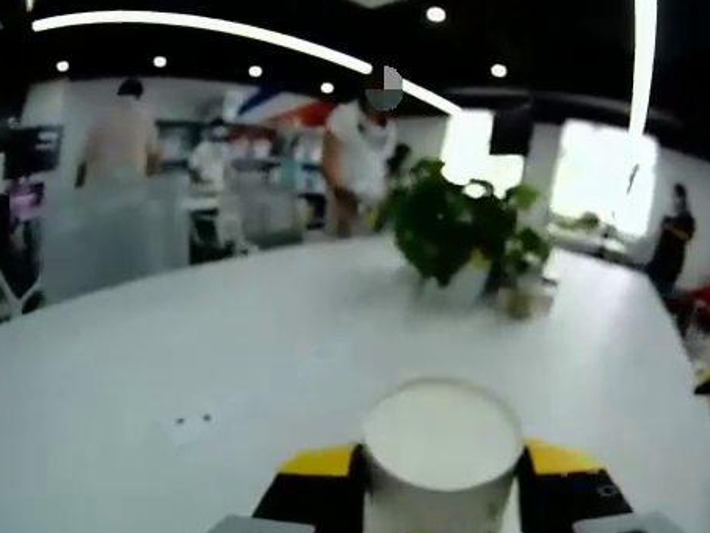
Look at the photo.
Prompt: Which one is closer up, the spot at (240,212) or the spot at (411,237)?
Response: the spot at (411,237)

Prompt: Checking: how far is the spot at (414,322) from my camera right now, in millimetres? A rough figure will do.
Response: 604 millimetres

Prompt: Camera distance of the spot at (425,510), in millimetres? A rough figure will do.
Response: 76 millimetres

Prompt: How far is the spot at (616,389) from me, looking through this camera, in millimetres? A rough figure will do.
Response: 368 millimetres

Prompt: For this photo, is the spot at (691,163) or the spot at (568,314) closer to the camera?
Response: the spot at (568,314)

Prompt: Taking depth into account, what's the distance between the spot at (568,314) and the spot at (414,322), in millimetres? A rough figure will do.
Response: 406 millimetres

